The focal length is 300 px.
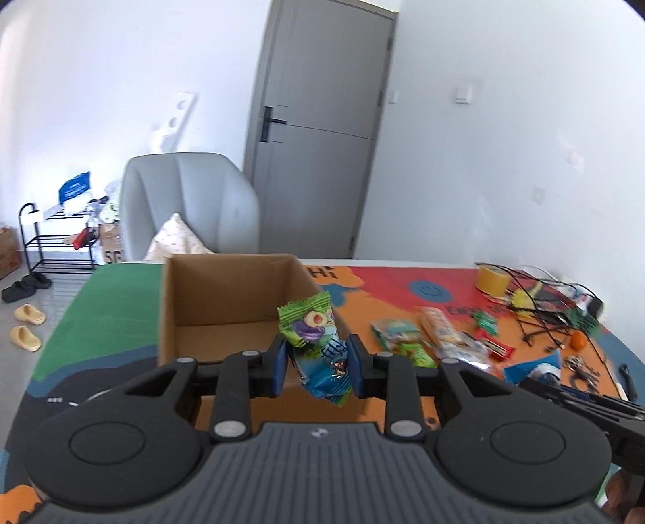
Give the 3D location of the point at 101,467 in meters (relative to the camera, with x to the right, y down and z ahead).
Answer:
(-0.043, 0.039, 0.038)

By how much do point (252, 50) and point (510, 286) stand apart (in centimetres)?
177.4

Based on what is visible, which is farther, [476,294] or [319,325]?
[476,294]

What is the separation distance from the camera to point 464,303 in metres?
0.531

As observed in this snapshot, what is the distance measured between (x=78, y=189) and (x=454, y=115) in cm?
212.0

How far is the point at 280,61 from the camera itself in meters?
1.485

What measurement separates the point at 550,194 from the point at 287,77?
1543 millimetres

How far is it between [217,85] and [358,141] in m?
0.976

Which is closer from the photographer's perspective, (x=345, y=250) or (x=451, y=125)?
(x=451, y=125)

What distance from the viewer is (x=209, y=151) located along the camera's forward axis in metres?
1.624

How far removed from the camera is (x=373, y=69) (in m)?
1.642

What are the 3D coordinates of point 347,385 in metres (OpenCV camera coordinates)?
(0.014, 0.054, 0.133)

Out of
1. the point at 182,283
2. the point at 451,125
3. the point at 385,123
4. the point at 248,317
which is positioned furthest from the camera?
the point at 385,123

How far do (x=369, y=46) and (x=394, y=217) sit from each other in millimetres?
1177

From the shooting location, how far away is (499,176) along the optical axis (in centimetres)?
94.8

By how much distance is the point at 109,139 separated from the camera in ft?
4.549

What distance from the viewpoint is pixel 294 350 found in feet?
0.449

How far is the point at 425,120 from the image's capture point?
1367mm

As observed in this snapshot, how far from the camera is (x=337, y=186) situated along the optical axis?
196.2cm

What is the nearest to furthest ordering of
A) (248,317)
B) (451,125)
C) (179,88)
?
1. (248,317)
2. (451,125)
3. (179,88)

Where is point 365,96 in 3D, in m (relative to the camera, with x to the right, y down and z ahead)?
(0.315, -1.136, 1.723)

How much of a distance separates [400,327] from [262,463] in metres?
0.363

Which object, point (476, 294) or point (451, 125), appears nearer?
point (476, 294)
